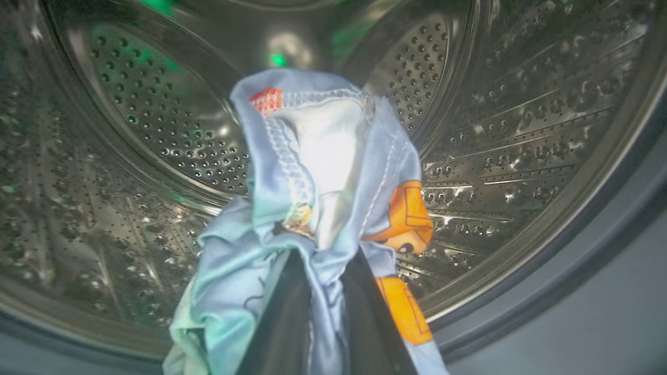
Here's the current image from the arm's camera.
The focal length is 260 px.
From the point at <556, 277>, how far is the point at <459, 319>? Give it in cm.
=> ~7.7 centimetres
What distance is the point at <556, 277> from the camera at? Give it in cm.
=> 16.7 centimetres or so.
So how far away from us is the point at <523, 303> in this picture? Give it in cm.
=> I'd estimate 18.1 centimetres.
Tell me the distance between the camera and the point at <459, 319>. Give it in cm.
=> It's 20.6 centimetres away.
